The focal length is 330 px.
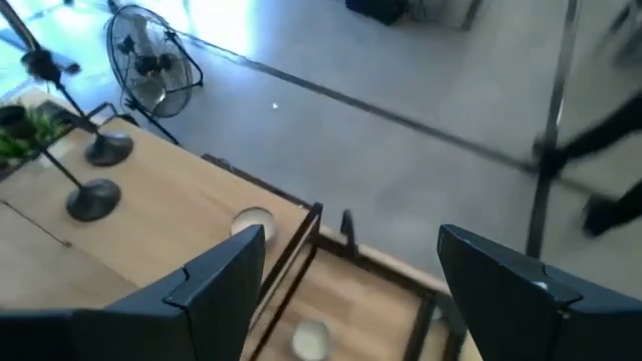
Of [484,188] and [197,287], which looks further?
[484,188]

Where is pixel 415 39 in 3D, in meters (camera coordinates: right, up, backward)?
(0.708, 1.128, -2.575)

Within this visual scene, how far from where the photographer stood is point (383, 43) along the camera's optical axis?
2519mm

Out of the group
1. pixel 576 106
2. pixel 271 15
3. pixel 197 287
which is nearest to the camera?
pixel 197 287

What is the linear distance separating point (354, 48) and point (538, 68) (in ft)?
4.602

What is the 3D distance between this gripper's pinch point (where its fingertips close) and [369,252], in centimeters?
49.2

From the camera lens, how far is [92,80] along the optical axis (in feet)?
6.778

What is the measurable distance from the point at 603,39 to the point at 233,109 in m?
3.101

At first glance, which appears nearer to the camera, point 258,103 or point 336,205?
point 336,205

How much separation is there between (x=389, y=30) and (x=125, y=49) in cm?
191.9

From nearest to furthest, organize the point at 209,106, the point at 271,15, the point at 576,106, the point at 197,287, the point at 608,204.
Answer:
the point at 197,287
the point at 608,204
the point at 209,106
the point at 576,106
the point at 271,15

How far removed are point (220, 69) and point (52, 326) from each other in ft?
8.018

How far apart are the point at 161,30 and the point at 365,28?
156.2cm

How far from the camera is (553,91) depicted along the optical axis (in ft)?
7.503

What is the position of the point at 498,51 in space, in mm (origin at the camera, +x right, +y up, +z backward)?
(1352, 1023, -2542)

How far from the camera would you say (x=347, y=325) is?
527mm

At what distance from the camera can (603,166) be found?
6.220 ft

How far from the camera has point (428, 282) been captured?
555mm

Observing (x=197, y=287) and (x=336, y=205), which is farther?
(x=336, y=205)

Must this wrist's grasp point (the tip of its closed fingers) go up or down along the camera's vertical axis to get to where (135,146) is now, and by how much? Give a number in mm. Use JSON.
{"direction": "up", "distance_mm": 74}

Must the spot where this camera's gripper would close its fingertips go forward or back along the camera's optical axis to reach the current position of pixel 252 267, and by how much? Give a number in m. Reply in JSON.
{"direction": "back", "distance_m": 0.018}

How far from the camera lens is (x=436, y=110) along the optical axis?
82.69 inches

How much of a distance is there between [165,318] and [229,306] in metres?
0.025

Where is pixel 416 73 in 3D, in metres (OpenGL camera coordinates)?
(0.645, 0.771, -2.323)

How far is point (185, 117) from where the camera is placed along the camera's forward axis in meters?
1.950

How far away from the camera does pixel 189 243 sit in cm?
43.6

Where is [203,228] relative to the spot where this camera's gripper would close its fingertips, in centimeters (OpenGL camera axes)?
(-18.3, -4.7, -34.0)
